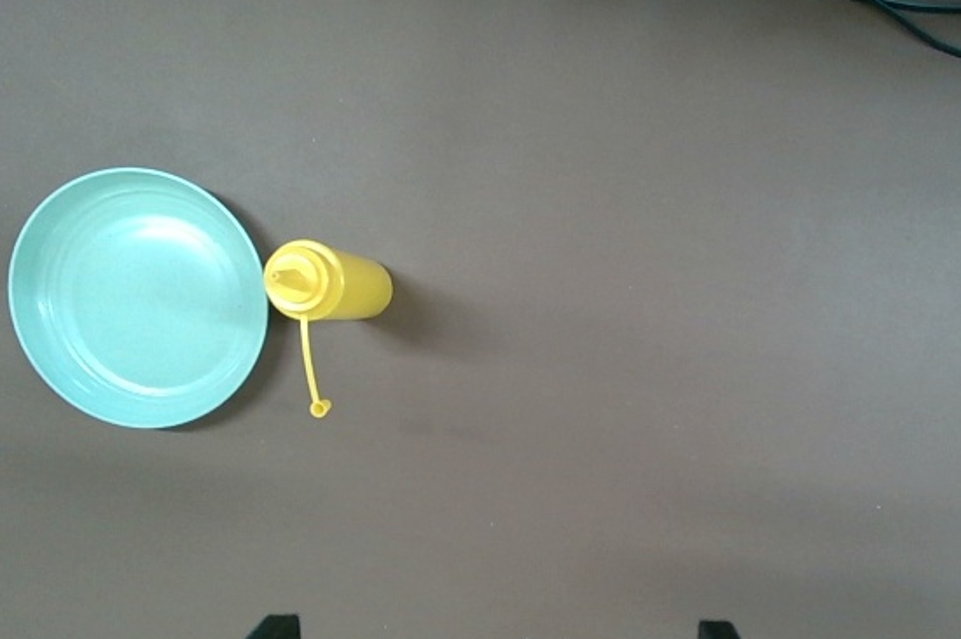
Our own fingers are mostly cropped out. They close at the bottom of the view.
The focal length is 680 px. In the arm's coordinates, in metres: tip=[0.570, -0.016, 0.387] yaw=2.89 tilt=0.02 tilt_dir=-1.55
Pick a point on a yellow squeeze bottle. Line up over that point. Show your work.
Yellow squeeze bottle: pixel (318, 281)
Spot straight below the gripper: (534, 418)
Gap right in the picture ≈ -0.120 m
Gap up in the picture ≈ 0.101 m
Picture right, in the arm's axes = (cos(yaw), sin(yaw)) = (cos(2.89), sin(2.89)) = (-0.969, 0.249)
Picture up, in the arm's axes = (-sin(yaw), cos(yaw)) = (-0.249, -0.969)
Move = gap right * picture right + gap up * picture up = -0.120 * (-0.969, 0.249) + 0.101 * (-0.249, -0.969) = (0.091, -0.128) m
Goal = tip + move = (0.570, -0.016) + (0.091, -0.128) = (0.661, -0.144) m
Length of the move = sqrt(0.091^2 + (-0.128)^2) = 0.157 m
Lined up to begin with (within 0.02 m)? 0.157 >= 0.02, so no
